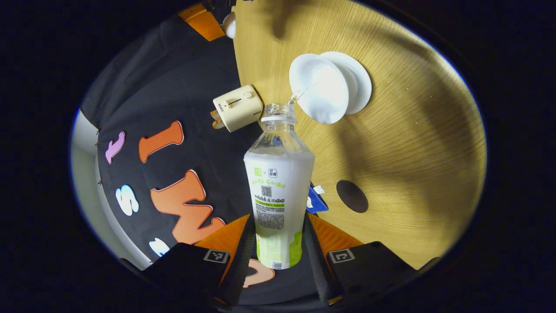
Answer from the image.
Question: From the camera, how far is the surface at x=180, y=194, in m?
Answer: 0.461 meters

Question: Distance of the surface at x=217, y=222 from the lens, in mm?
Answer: 493 millimeters

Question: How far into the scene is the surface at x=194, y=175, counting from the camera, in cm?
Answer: 50.1 centimeters

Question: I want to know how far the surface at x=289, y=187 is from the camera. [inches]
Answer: 3.9 inches

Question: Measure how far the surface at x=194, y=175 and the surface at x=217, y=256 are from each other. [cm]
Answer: 53.6 centimeters

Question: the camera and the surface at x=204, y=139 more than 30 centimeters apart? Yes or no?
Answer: yes

